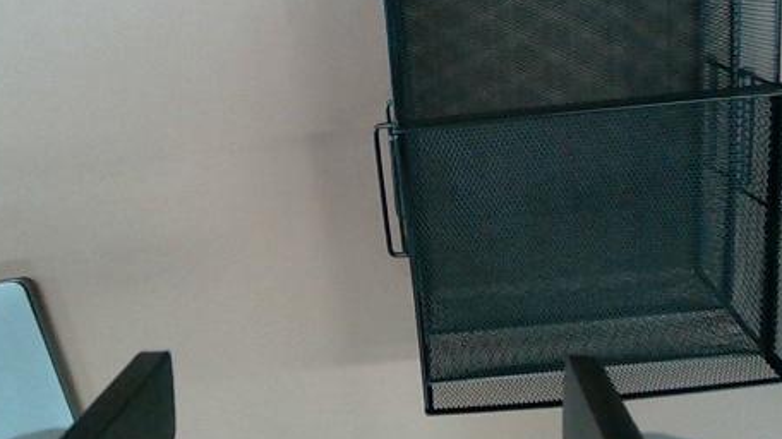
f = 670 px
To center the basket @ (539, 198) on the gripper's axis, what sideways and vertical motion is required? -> It's 11.6 centimetres to the right and 4.2 centimetres down.
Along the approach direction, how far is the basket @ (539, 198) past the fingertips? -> Around 39.3 centimetres forward.
